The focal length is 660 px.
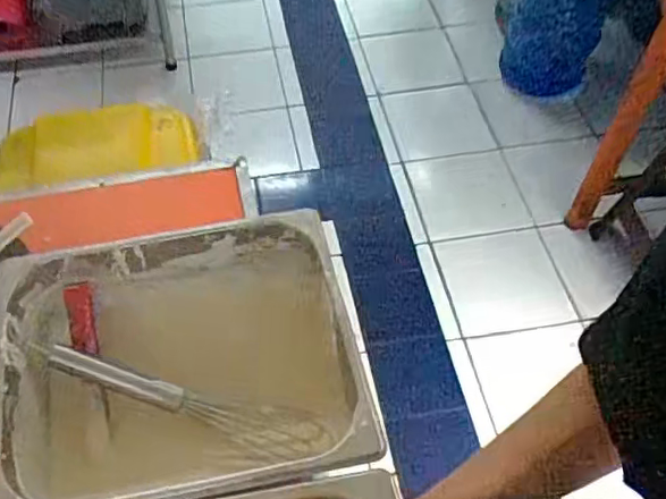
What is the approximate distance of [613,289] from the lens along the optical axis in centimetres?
208.6

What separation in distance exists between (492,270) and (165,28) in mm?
1396

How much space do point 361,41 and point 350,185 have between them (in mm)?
845

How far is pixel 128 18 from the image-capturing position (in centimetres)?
225.6

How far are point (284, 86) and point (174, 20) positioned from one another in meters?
0.517

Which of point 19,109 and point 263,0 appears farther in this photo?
point 263,0

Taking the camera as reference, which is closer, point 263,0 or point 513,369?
point 513,369

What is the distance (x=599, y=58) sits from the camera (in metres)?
2.408

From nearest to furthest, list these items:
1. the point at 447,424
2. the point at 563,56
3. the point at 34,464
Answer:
the point at 34,464
the point at 447,424
the point at 563,56

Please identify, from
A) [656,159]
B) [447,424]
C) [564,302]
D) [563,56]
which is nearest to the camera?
[447,424]

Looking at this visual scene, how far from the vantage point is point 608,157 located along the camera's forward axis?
1.822 m

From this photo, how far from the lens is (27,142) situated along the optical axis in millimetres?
1224

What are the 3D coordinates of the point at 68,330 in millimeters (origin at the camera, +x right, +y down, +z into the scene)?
(-264, 81, 632)

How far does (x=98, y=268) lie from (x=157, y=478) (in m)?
0.216

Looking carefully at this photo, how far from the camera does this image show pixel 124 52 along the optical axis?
207.1 centimetres

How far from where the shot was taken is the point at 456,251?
187.5cm

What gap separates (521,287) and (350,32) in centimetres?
108.8

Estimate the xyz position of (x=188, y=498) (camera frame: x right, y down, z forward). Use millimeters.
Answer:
(-113, 196, 505)

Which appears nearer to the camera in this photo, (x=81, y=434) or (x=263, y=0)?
(x=81, y=434)

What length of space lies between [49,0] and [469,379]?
5.950ft

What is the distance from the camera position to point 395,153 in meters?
1.984

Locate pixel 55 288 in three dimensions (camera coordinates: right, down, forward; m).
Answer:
(-0.278, 0.039, 0.632)

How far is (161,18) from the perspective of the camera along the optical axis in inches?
89.65
